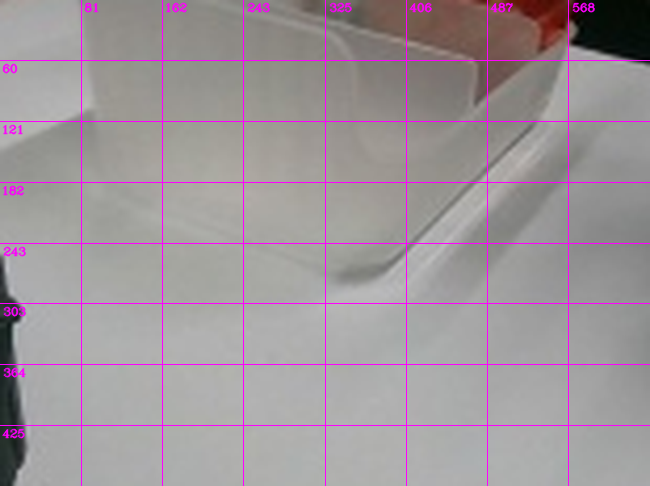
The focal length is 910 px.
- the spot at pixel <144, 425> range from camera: 10.3 inches
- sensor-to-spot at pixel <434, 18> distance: 17.8 inches
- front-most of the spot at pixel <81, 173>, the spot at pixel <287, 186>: The spot at pixel <287, 186>
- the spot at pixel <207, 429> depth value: 10.3 inches
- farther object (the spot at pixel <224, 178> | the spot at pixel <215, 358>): The spot at pixel <224, 178>
